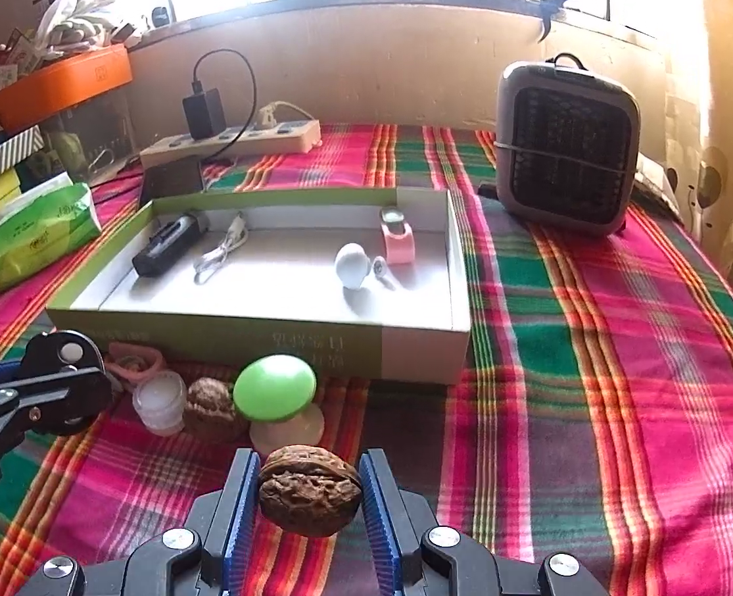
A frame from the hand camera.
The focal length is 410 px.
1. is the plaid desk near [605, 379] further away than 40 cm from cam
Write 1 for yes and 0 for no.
0
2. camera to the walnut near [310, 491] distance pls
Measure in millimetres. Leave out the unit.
97
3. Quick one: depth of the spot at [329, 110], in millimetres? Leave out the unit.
597
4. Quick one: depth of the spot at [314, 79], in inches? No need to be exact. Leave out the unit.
22
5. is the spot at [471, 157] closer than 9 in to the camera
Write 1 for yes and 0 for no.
0
